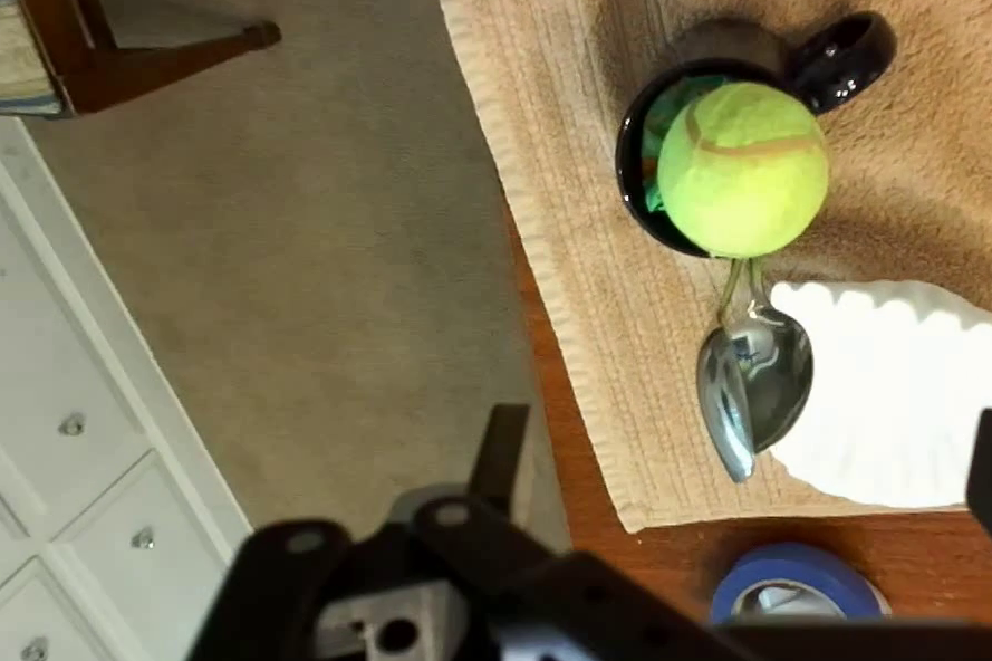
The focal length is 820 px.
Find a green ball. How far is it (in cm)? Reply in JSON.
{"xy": [744, 164], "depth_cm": 28.0}
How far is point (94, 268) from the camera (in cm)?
153.2
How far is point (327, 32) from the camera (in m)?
1.224
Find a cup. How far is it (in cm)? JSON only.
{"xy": [729, 50], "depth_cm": 32.1}
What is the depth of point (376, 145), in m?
1.301
